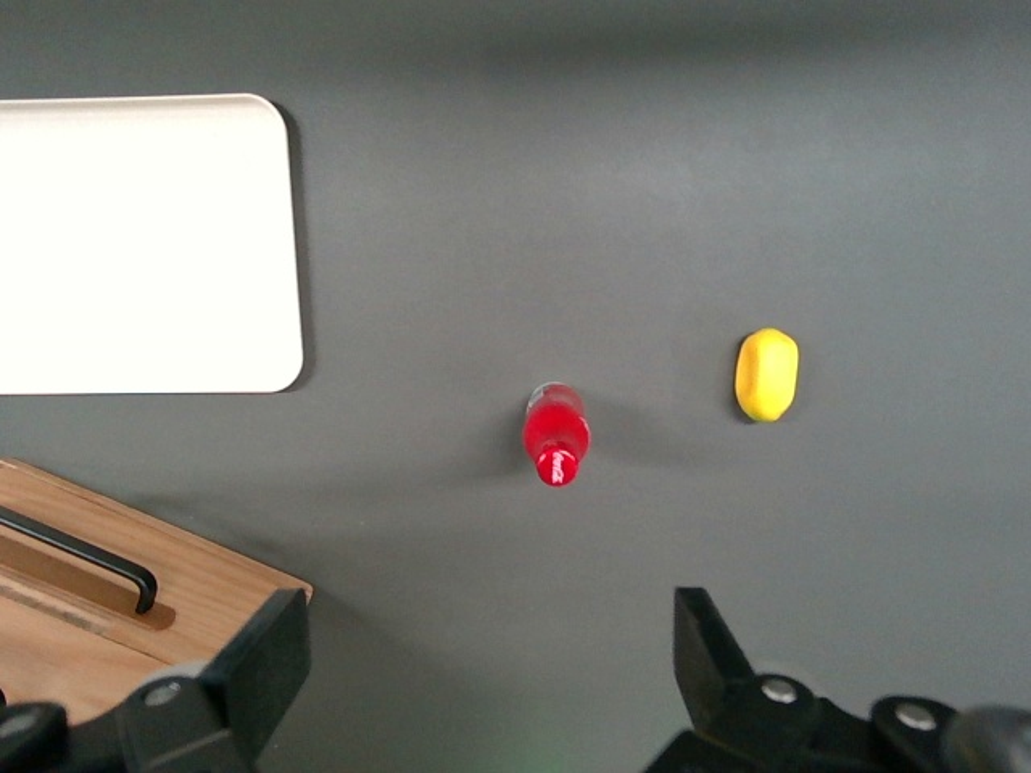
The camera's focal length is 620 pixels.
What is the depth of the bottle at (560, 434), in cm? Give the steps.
Real size ≈ 5.0 cm
Opposite edges: (524, 434), (588, 434)
Size in pixels = 588 - 524 = 64 px
Depth = focal length × real size / size in pixels = 620 × 5.0 / 64 = 48.4 cm
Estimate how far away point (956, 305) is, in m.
0.561
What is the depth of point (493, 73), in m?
0.531
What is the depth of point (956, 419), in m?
0.580
